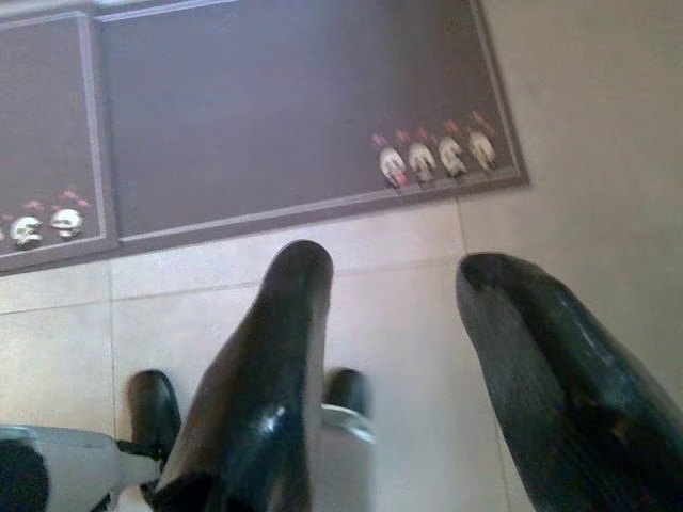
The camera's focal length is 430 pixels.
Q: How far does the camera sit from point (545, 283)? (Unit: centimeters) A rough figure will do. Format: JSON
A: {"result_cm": 7}
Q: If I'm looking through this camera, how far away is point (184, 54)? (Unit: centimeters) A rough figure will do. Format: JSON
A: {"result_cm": 72}
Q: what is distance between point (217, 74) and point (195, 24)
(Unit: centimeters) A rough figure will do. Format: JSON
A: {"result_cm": 10}
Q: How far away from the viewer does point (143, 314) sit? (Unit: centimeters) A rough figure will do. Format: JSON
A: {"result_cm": 67}
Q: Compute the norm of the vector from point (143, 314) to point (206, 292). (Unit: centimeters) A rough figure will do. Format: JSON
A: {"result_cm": 10}
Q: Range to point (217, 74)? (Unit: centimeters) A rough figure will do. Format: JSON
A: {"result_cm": 71}
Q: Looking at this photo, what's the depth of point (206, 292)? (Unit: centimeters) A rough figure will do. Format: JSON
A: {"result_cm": 66}
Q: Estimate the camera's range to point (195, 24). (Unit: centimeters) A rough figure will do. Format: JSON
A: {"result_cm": 73}
